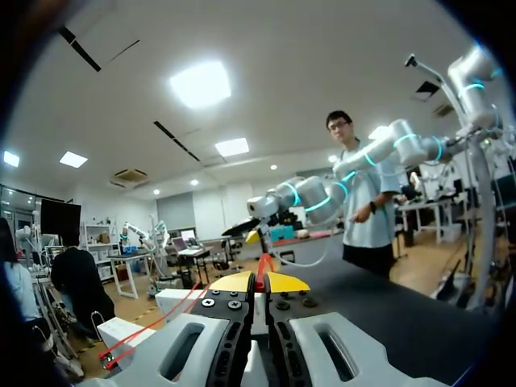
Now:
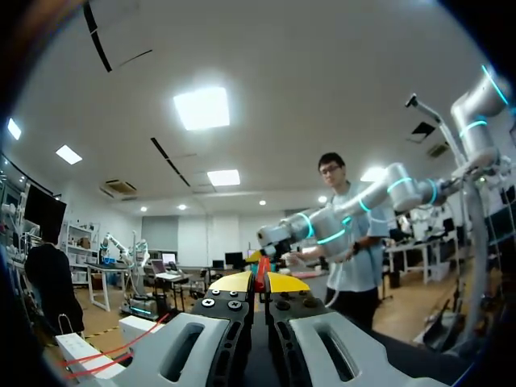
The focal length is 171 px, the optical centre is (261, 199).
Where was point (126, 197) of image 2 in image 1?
[138, 183]
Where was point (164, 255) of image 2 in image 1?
[183, 233]
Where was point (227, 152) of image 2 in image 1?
[232, 122]
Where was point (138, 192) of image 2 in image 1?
[149, 176]
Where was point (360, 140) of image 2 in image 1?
[365, 98]
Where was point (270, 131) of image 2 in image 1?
[272, 96]
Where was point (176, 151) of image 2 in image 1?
[180, 130]
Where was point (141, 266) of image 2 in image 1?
[162, 247]
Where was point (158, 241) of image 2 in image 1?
[175, 220]
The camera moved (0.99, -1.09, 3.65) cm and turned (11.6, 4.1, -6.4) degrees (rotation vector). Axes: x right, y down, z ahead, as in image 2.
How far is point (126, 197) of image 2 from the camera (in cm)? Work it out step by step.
In image 1: (138, 183)
Lens distortion: too large to triangulate
Depth ~ 364.3 cm
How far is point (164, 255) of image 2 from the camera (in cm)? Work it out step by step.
In image 1: (183, 233)
Lens distortion: too large to triangulate
Depth ~ 484.9 cm
